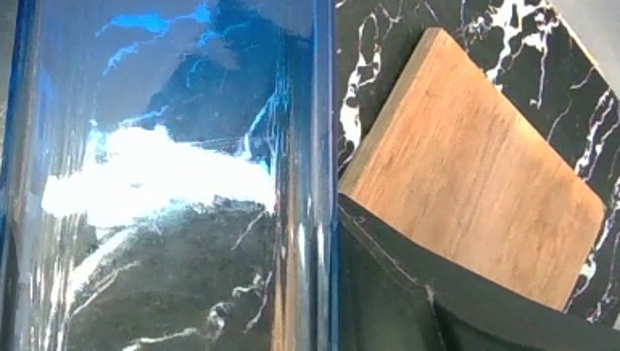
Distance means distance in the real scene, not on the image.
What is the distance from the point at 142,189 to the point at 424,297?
0.168ft

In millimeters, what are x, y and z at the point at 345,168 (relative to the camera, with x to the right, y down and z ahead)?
(19, -5, 429)

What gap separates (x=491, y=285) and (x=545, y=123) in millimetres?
467

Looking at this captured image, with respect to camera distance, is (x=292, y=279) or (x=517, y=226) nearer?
(x=292, y=279)

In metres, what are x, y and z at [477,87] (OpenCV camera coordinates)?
(0.104, -0.057, 0.469)

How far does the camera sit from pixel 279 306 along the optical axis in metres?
0.12

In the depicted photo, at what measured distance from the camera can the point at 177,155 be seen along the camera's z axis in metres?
0.12

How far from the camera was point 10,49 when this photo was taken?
11.70 inches

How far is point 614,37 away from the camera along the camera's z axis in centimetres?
54.9

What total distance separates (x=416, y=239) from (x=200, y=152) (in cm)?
34.4

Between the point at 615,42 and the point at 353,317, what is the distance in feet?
1.64

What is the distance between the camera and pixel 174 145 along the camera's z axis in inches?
4.71

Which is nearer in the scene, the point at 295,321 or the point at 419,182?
the point at 295,321

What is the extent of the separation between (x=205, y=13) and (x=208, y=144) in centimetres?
2.4

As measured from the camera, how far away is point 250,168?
122 mm

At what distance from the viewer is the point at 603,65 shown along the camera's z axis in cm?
57.3

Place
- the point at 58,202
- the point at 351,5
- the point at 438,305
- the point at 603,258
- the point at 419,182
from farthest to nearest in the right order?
the point at 603,258, the point at 419,182, the point at 351,5, the point at 58,202, the point at 438,305

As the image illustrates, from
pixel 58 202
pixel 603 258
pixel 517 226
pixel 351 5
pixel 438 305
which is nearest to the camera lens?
pixel 438 305

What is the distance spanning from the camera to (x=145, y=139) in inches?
4.67

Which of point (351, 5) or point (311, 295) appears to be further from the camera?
point (351, 5)

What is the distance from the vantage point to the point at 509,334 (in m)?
0.08

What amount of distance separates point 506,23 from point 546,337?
1.497 ft

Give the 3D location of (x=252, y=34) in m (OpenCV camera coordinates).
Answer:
(-0.011, -0.026, 0.125)
